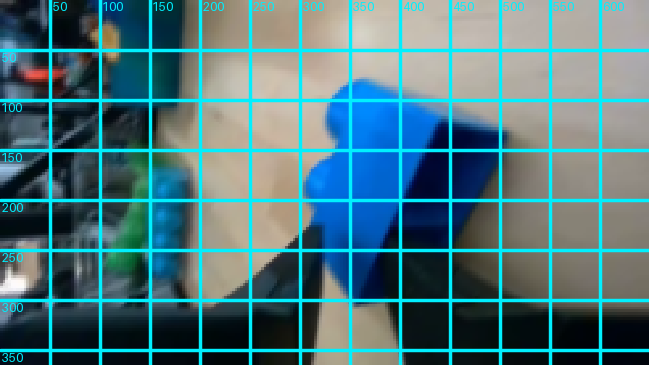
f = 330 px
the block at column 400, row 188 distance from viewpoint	82 millimetres
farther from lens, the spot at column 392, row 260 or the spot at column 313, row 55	the spot at column 313, row 55
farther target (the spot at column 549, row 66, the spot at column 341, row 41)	the spot at column 341, row 41
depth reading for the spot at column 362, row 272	93 millimetres
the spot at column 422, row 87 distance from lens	106 millimetres
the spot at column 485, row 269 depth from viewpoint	91 millimetres
